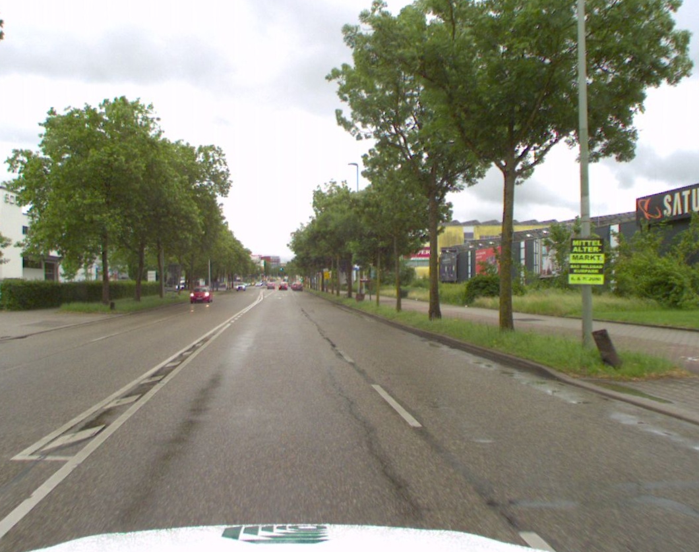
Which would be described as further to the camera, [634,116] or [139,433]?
[634,116]

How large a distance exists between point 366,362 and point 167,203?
2739 centimetres

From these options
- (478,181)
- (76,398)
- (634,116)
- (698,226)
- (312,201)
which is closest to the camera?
(76,398)

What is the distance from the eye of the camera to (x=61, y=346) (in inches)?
626

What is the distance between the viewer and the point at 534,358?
12.9 m

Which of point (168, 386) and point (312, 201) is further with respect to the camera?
point (312, 201)

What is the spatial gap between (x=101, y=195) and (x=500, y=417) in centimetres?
3021

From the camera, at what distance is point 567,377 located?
1124cm

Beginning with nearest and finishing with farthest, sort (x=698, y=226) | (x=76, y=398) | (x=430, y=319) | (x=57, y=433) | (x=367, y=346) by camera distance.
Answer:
(x=57, y=433) < (x=76, y=398) < (x=367, y=346) < (x=430, y=319) < (x=698, y=226)

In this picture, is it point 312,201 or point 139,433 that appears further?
point 312,201

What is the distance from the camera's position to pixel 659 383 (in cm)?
1034

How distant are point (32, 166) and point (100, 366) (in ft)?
92.3

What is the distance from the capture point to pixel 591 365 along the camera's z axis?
1148cm

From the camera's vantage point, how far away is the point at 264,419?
23.3 ft

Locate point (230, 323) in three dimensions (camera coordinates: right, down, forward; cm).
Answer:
(-465, 177, 2366)

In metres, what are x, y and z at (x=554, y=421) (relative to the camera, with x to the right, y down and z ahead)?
(2.22, 1.62, 7.54)

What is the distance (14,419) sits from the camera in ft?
22.4

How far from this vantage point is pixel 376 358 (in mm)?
13529

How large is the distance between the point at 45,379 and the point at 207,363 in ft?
9.75

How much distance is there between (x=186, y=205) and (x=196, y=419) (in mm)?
33931

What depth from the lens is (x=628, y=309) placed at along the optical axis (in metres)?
25.7

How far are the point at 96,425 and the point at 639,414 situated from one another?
20.9ft

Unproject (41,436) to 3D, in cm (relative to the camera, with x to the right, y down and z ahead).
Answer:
(-315, 161, 609)
